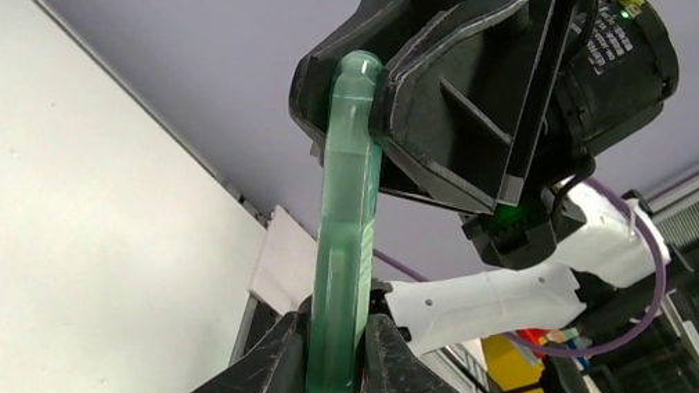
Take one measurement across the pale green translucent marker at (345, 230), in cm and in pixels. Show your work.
Real size ~ 1.2 cm
Edges: (320, 228), (373, 233)
Apparent size = sqrt((373 - 320)**2 + (233 - 228)**2) = 53 px
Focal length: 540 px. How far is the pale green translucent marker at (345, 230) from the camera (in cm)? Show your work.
Distance from the camera = focal length * real size / apparent size = 540 * 1.2 / 53 = 12.2 cm
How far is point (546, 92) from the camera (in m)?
0.189
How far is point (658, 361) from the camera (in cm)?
360.9
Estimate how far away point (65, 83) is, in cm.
51.2
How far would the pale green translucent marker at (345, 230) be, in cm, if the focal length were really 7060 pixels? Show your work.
Distance from the camera = focal length * real size / apparent size = 7060 * 1.2 / 53 = 159.8 cm
